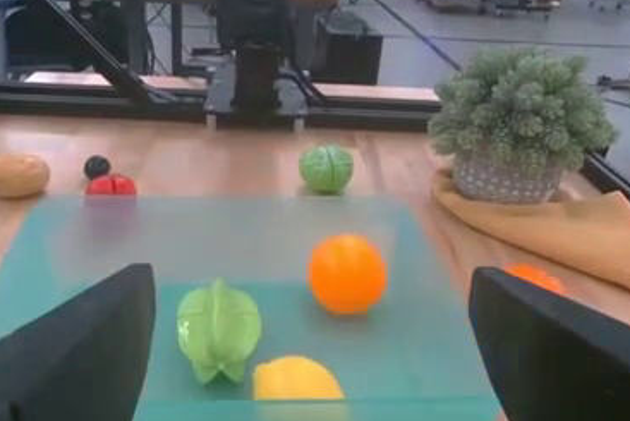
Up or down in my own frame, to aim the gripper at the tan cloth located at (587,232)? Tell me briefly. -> It's down in the gripper's frame.
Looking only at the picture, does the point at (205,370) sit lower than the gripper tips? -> Yes.
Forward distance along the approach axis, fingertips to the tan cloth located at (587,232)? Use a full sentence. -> The tan cloth located at (587,232) lies ahead of the gripper tips, along the gripper axis, by 32.0 centimetres.
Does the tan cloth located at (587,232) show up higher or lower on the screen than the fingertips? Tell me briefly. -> In the photo, the tan cloth located at (587,232) appears higher than the fingertips.
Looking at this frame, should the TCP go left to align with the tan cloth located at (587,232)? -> no
